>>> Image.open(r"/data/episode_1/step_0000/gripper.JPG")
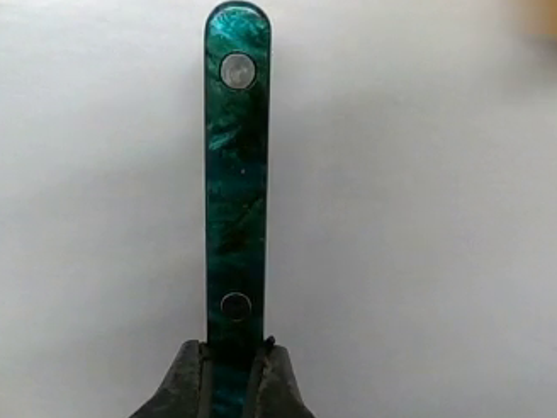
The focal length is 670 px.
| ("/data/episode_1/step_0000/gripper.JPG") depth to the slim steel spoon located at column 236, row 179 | 129 mm. |
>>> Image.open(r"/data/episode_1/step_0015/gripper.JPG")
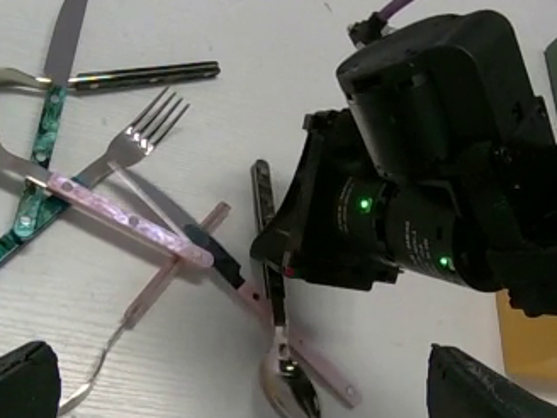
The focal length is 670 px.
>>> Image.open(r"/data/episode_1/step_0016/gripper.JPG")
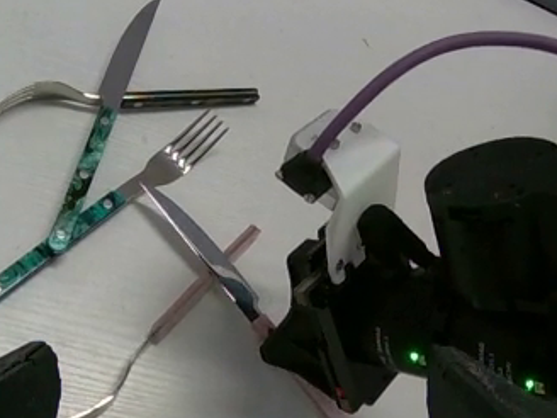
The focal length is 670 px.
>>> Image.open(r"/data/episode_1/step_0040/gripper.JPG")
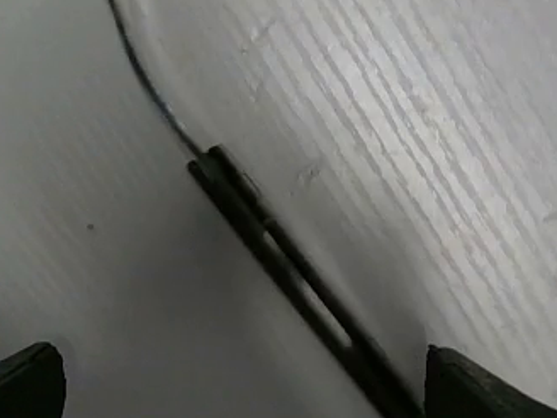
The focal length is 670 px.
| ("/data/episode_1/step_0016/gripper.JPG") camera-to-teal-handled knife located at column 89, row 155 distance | 450 mm. |
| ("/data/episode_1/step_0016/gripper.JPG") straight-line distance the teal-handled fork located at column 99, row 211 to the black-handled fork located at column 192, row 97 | 128 mm. |
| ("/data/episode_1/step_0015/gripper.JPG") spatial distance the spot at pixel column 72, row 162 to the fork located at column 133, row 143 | 46 mm. |
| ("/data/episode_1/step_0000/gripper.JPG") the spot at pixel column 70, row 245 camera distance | 174 mm. |
